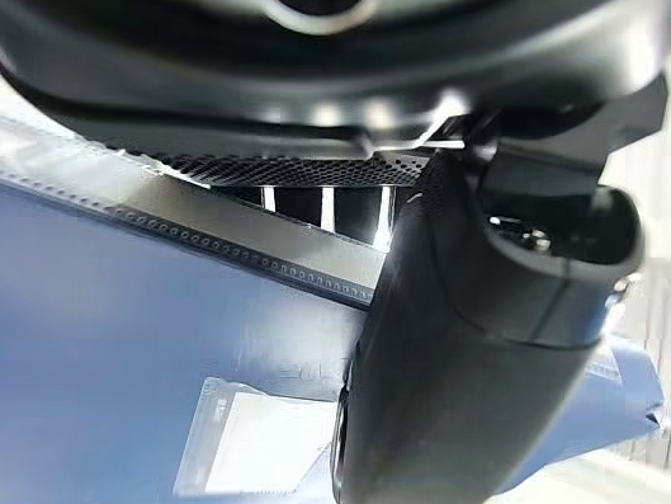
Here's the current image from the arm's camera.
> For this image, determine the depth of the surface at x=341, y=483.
95mm
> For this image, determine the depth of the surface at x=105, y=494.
125mm
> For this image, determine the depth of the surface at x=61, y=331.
93mm
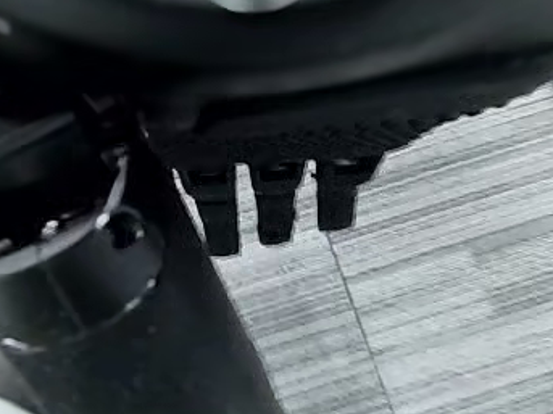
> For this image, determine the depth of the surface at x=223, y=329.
89mm
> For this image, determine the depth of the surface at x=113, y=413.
81mm
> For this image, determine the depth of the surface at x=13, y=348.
73mm
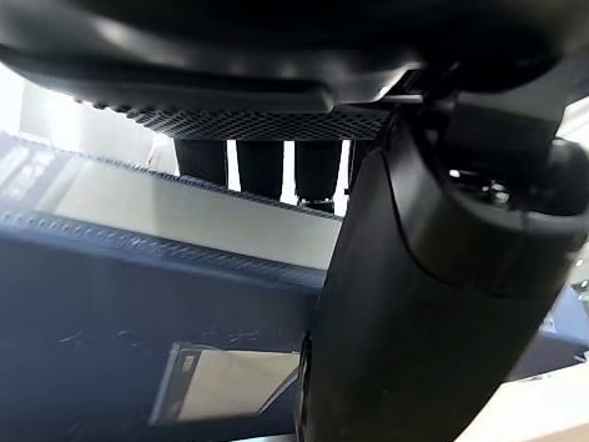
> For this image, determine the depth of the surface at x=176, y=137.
105mm
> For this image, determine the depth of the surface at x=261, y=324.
104mm
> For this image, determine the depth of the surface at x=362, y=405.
80mm
